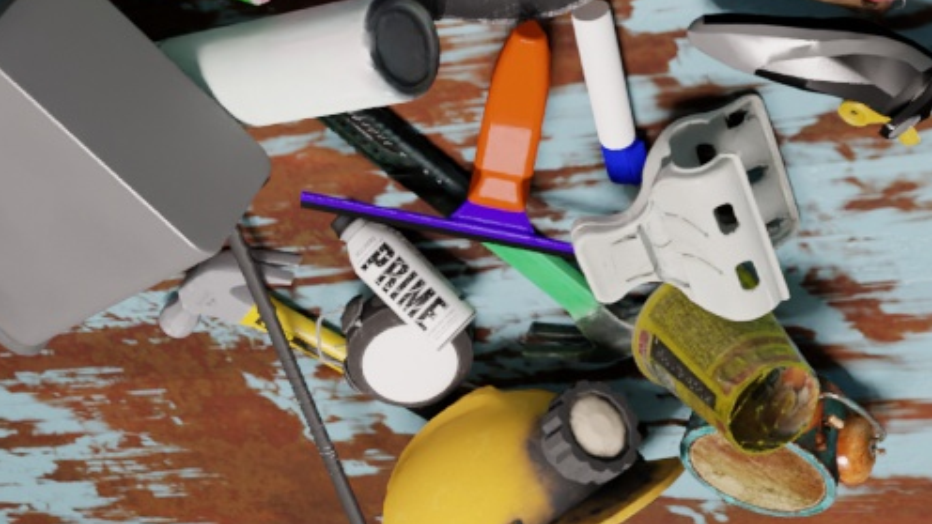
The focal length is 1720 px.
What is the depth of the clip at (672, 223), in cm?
106.2
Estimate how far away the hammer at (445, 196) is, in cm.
116.1
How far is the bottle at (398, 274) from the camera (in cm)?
119.3
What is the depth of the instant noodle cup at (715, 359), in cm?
112.4
